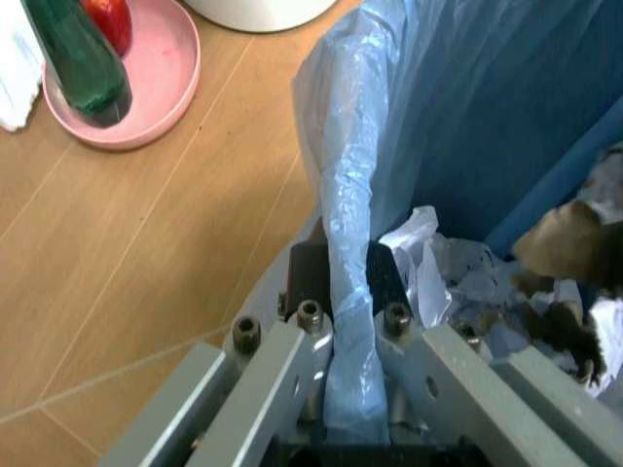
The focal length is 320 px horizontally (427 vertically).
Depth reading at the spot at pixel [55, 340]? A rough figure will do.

351 mm

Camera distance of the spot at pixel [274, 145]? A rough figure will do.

445 mm

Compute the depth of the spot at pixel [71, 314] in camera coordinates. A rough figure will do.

360 mm

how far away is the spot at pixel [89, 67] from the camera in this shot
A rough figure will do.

374 mm

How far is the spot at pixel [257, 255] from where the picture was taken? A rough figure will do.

397 mm

